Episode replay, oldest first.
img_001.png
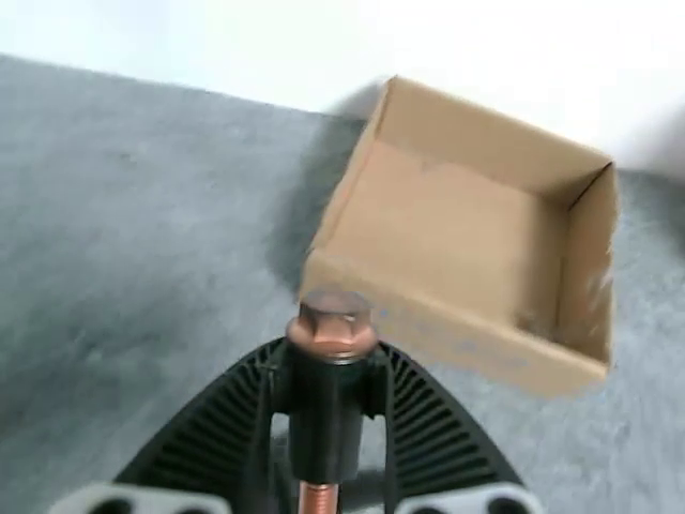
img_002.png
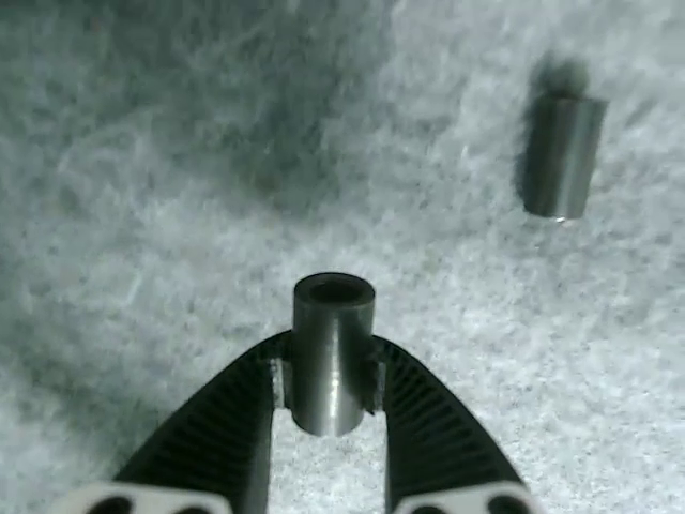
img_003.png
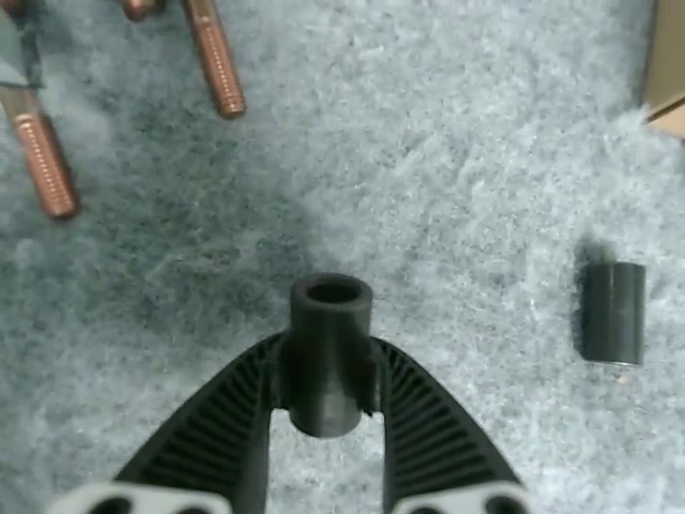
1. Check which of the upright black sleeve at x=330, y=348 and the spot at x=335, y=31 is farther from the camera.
The spot at x=335, y=31
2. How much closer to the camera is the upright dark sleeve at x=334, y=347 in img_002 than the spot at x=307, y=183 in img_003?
0.056m
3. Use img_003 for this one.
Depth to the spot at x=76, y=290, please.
0.140m
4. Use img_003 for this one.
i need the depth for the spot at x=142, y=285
0.144m
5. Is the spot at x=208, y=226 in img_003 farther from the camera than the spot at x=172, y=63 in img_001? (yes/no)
No
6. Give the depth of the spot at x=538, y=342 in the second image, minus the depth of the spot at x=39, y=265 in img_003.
0.034m
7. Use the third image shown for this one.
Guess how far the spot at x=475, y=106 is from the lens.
0.177m
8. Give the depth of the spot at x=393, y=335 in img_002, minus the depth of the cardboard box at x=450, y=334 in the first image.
-0.077m
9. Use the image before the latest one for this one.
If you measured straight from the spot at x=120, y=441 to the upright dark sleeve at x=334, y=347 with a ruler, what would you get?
0.138m
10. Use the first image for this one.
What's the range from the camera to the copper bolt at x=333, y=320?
0.109m
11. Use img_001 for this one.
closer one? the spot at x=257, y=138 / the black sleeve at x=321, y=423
The black sleeve at x=321, y=423
